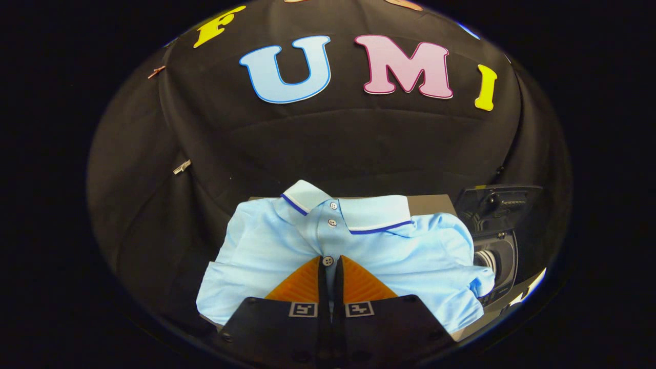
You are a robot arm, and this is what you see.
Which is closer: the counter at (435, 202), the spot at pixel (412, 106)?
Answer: the counter at (435, 202)
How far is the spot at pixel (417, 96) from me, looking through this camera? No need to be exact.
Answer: 48 centimeters
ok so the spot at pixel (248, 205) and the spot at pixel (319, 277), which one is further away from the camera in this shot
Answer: the spot at pixel (248, 205)
